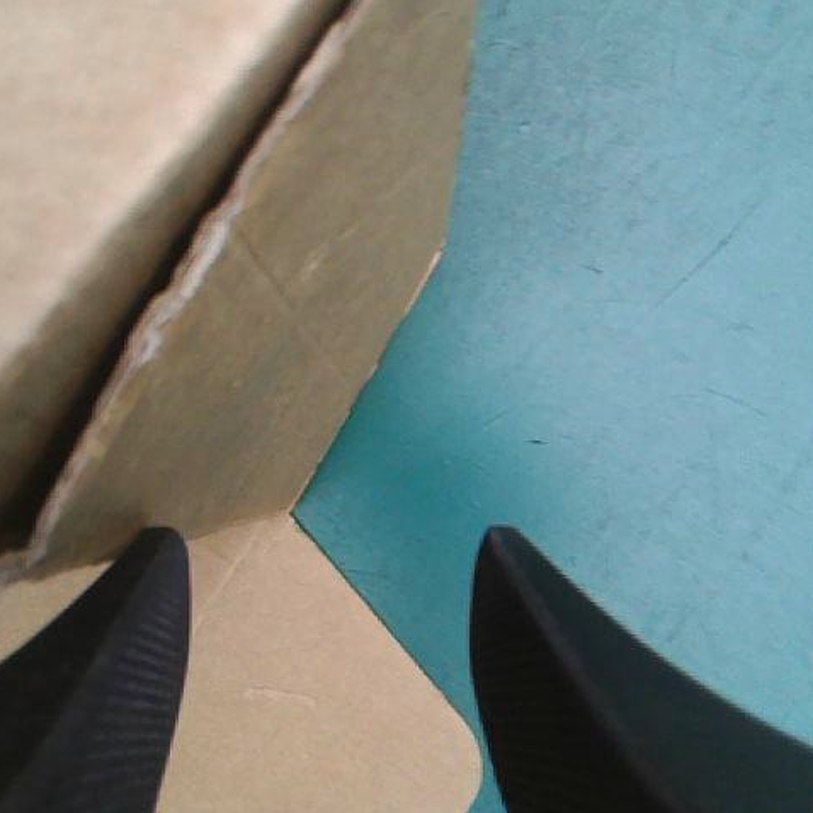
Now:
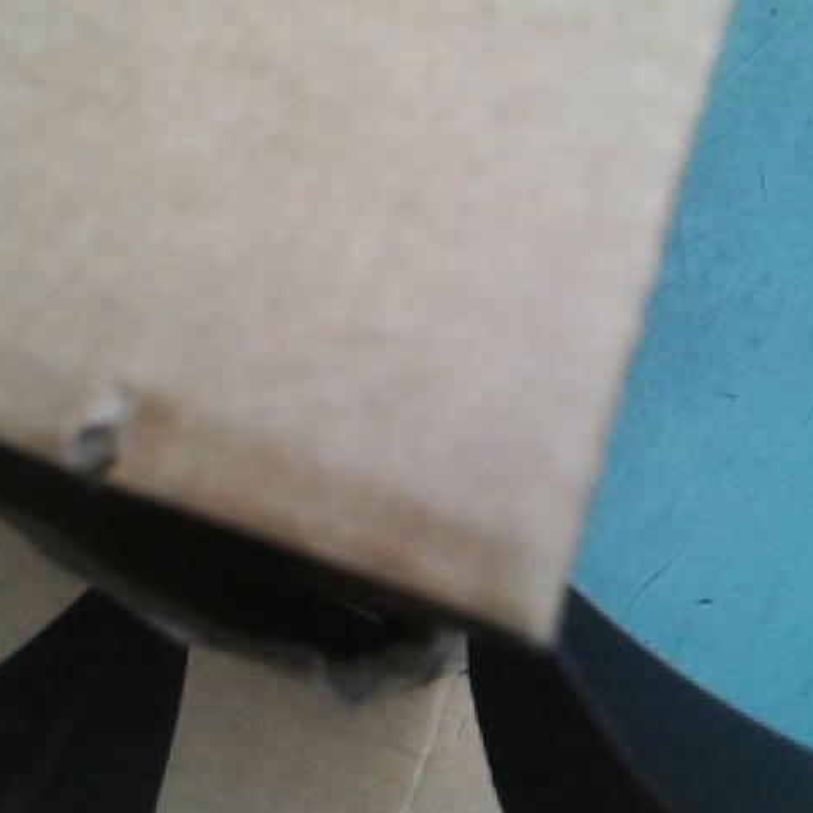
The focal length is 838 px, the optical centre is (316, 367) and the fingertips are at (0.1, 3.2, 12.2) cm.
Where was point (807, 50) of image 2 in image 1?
out of view
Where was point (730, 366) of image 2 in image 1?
[603, 243]
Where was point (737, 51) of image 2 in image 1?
out of view
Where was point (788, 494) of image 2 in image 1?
[627, 363]
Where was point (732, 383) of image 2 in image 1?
[601, 259]
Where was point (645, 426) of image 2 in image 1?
[516, 287]
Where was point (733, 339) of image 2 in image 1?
[612, 219]
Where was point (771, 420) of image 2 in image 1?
[628, 297]
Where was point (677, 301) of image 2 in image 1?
[570, 177]
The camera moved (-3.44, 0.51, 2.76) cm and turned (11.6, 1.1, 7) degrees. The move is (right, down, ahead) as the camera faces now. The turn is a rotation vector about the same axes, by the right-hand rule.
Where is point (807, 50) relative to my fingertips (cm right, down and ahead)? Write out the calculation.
Same point in image 1: out of view, so can't triangulate
Depth ~ 25.2 cm
Right of the camera ~ 14.6 cm
Down from the camera ~ -9.4 cm
Offset = (right, down, depth) - fingertips = (14.6, -9.4, 25.2) - (0.1, 3.2, 12.2) = (14.5, -12.6, 13.0) cm
Would the fingertips close on that exact spot? no
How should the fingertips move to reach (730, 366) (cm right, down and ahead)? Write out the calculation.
Same point in image 1: (603, 243)
Lens distortion: small
With the camera's turn undone = (603, 243) rotated by (-11.6, -1.1, -7) degrees = (575, 381)
Disparity in x = 575 - 730 = -155 px
Pixels from centre = 575 - 316 = 259 px
Depth = (focal length * move right - pixels from centre * move ahead) / disparity = (838 * (-3.44) - 259 * 2.76) / (-155) = (-2882.72 - 714.84) / (-155) = -3597.56 / (-155) = 23.2 cm
Right of the camera ~ 11.3 cm
Down from the camera ~ 0.0 cm
Offset = (right, down, depth) - fingertips = (11.3, 0.0, 23.2) - (0.1, 3.2, 12.2) = (11.2, -3.2, 11.0) cm
Would the fingertips close on that exact spot? no
